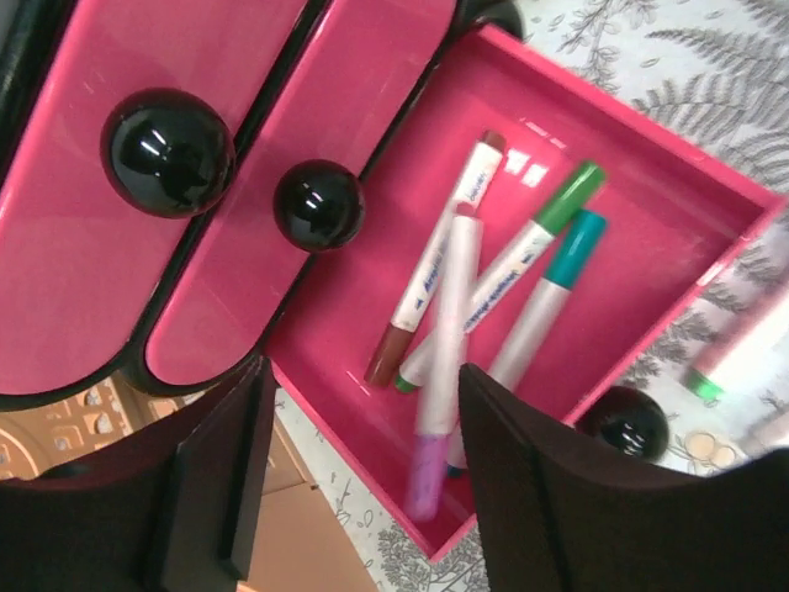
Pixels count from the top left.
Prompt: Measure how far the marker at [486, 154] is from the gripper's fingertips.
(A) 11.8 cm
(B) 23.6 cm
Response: A

